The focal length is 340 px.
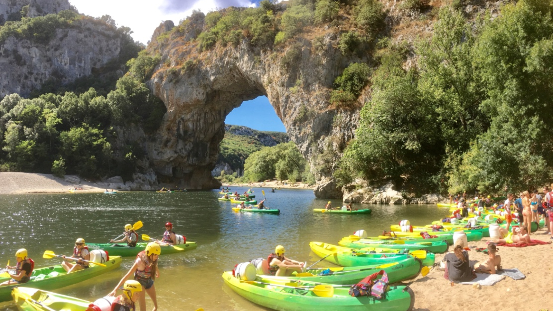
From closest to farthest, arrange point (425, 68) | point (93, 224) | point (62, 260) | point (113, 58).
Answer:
point (62, 260) < point (93, 224) < point (425, 68) < point (113, 58)

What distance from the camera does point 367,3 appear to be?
39.2 m

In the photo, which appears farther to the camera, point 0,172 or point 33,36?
point 33,36

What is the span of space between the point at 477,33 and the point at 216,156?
47.0m

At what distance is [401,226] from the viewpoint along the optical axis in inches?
577

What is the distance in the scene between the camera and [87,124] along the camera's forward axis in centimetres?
5450

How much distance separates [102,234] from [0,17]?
86.7m

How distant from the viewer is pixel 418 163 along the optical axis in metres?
31.3

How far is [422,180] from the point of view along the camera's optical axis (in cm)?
3019

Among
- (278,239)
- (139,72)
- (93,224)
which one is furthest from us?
(139,72)

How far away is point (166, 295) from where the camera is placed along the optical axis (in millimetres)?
8586

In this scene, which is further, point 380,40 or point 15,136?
point 15,136

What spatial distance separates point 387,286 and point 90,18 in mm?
83758

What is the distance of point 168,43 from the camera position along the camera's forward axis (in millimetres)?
59031

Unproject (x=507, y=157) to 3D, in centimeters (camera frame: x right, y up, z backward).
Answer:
(1449, -14, -2141)

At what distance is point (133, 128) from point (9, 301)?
2134 inches

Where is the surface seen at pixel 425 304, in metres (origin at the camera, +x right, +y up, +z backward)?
(2.98, -2.98, -6.82)

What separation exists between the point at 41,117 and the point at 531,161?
197 ft

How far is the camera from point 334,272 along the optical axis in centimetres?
856

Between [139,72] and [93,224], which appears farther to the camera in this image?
[139,72]

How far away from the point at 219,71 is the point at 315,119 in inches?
695

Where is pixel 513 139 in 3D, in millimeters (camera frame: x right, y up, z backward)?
(14801, 1003, -21328)

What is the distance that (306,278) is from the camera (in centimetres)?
818
